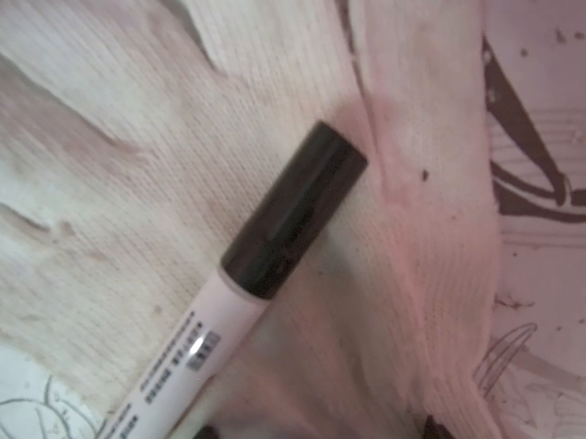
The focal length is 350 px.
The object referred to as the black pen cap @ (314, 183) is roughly 3.5 cm long.
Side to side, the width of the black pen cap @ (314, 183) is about 1.3 cm.
